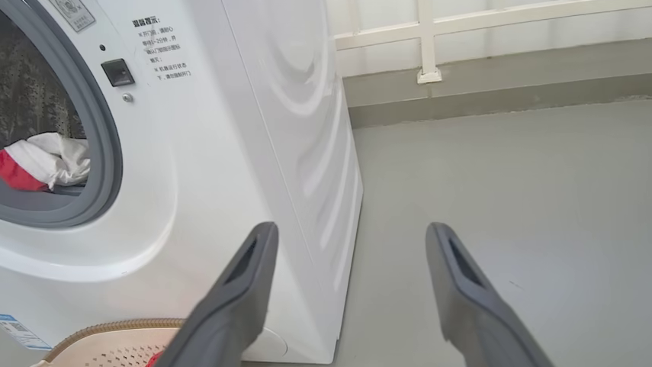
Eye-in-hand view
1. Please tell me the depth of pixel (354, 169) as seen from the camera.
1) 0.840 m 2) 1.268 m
1
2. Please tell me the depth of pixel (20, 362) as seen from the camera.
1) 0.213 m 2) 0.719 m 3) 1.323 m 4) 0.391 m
2
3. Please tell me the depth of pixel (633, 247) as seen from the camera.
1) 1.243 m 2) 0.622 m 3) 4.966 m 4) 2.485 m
2
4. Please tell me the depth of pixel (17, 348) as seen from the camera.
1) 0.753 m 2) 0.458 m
1
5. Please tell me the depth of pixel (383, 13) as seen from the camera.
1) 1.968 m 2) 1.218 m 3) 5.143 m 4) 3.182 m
2
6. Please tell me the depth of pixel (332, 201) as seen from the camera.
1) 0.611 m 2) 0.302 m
1
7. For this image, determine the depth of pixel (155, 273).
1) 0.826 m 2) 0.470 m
2
